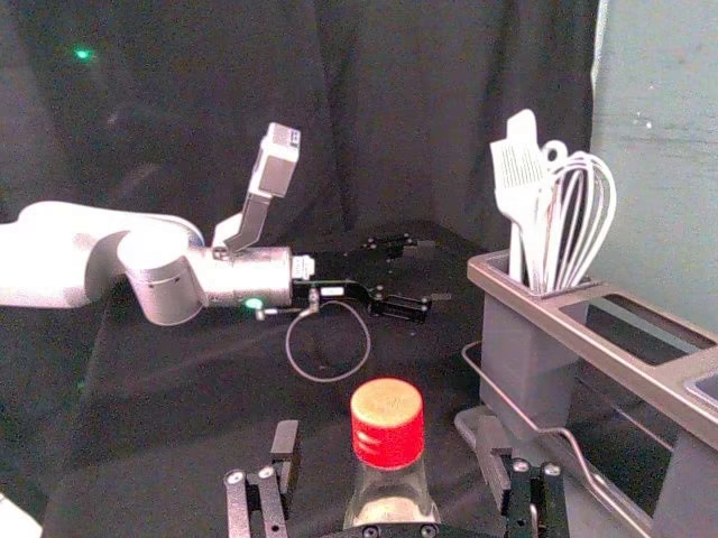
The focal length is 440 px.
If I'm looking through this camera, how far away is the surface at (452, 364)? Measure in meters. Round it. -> 0.47
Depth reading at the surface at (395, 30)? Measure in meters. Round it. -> 0.76
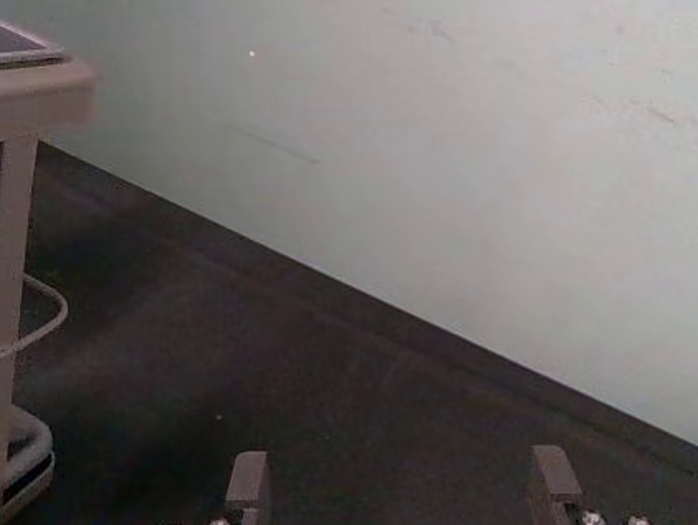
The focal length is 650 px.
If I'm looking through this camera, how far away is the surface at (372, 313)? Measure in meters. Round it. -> 0.42
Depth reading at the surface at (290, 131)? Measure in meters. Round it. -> 0.74
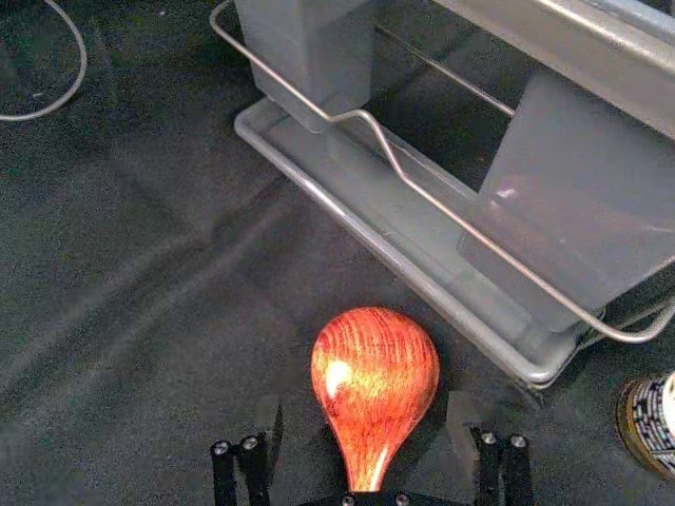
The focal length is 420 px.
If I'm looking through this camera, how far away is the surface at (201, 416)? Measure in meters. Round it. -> 0.20
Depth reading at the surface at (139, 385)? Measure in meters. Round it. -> 0.21
